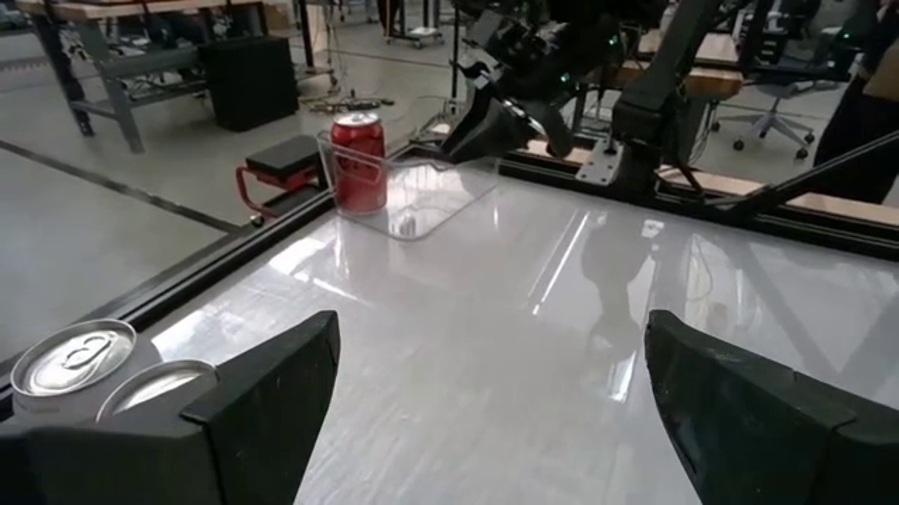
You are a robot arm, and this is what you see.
Let me know the depth of the silver can at (163,378). Tell me briefly.

Close to 0.24m.

Please say whether the silver can at (163,378) lies to the right of the robot's hand. (Y/N)

N

Tell me whether the jaws would still fall short of the lid at (89,349) once pushed 0.08m along their axis. (Y/N)

Y

Is the lid at (89,349) left or right of the gripper, and by how much? Tell me briefly.

Probably 0.21m left.

camera image wise should i go up or down to be aiming at the silver can at (163,378)
Tell me briefly.

Head down to aim at the silver can at (163,378).

